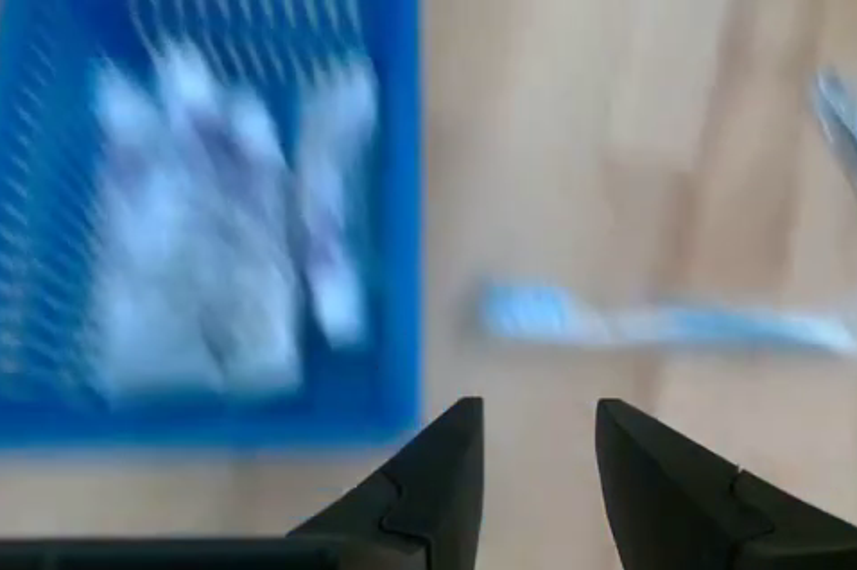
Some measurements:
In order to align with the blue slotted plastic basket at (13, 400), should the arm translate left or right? left
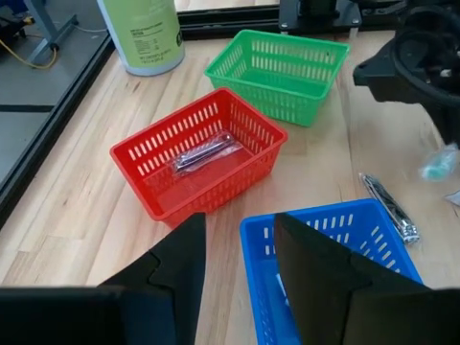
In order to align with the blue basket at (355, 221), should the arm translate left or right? right
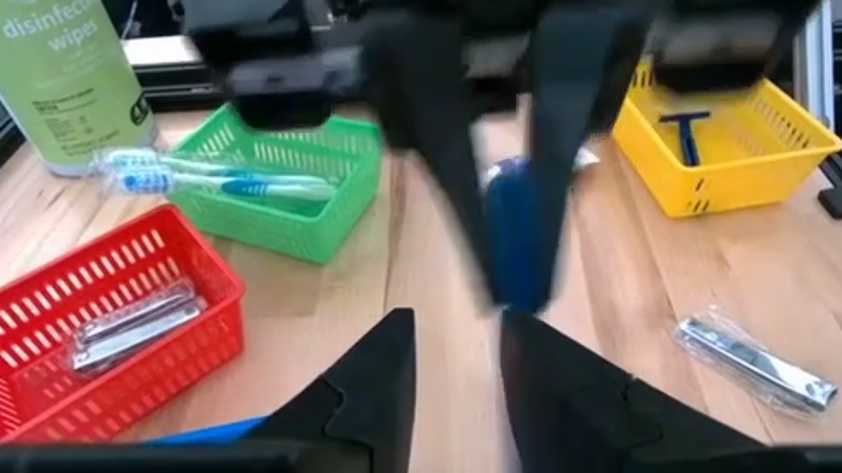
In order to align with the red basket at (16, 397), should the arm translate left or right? left
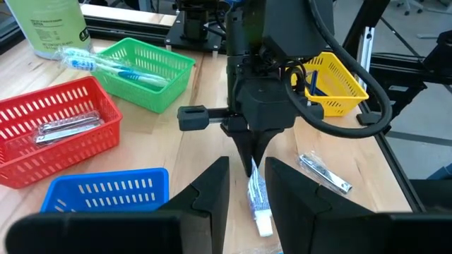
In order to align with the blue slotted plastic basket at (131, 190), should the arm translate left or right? left
